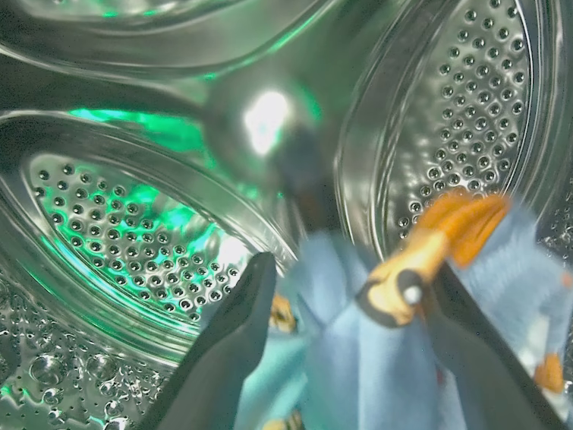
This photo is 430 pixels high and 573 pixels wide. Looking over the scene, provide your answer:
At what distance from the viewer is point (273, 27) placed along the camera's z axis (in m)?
0.255

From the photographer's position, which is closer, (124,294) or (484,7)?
(484,7)

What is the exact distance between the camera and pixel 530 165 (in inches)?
11.76

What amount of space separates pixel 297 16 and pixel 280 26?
1.4 centimetres

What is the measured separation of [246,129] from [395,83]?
0.120m

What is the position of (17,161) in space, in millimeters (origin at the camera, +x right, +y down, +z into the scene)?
(-213, -43, 322)

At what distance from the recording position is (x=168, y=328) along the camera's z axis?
381 mm

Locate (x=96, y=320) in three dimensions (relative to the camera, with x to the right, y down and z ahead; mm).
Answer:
(-170, 95, 359)

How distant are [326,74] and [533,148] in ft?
0.620

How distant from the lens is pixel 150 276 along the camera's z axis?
0.368 m

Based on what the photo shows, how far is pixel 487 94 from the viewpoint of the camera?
0.287 metres

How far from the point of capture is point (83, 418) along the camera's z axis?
0.290m

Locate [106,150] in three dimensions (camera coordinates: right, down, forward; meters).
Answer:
(-0.142, -0.051, 0.318)

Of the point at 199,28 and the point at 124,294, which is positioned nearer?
the point at 199,28

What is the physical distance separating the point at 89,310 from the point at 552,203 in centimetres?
41.5

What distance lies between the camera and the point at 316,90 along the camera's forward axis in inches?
10.85

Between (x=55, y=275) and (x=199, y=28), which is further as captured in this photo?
(x=55, y=275)

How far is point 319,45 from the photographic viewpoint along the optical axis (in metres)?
0.261

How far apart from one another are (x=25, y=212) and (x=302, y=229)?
9.18 inches

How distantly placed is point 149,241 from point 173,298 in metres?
0.061

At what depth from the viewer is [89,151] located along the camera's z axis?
1.050ft
